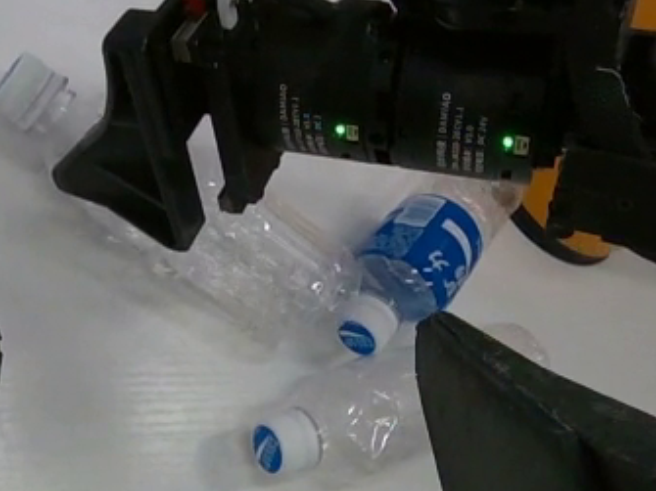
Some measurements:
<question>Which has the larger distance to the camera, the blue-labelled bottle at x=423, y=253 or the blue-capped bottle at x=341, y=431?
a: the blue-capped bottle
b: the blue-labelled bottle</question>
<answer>b</answer>
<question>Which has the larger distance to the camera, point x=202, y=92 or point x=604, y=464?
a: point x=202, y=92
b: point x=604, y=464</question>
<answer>a</answer>
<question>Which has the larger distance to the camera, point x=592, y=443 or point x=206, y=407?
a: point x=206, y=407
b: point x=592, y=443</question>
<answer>a</answer>
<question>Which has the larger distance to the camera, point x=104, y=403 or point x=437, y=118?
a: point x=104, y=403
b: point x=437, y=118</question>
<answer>a</answer>
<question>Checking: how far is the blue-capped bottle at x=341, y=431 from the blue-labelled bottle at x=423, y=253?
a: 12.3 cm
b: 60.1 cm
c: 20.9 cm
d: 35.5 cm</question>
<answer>a</answer>
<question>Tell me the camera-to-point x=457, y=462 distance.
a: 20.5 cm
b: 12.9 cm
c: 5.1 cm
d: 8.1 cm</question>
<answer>b</answer>
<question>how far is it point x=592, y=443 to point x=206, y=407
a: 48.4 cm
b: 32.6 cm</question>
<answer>b</answer>
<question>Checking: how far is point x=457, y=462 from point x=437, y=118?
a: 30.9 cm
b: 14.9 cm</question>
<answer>b</answer>
